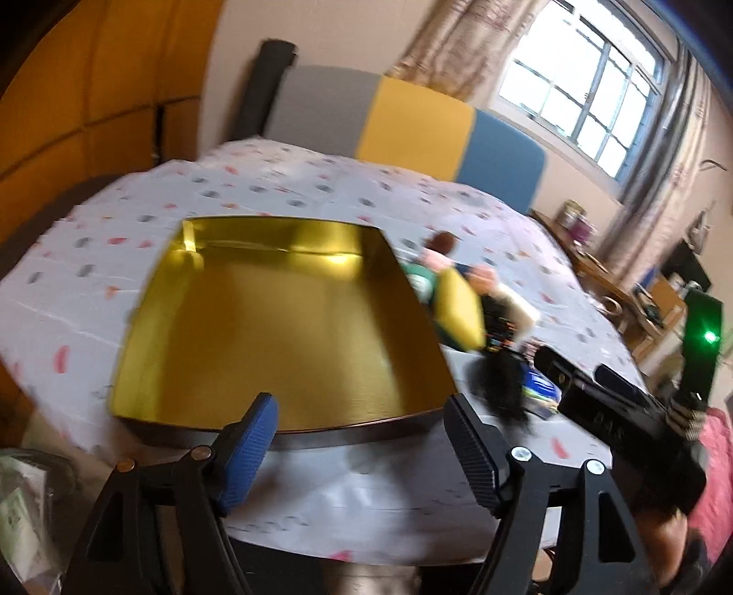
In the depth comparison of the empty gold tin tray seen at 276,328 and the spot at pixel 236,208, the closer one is the empty gold tin tray seen at 276,328.
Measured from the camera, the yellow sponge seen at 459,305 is 32.0 cm away.
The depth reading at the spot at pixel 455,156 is 89.1 cm.
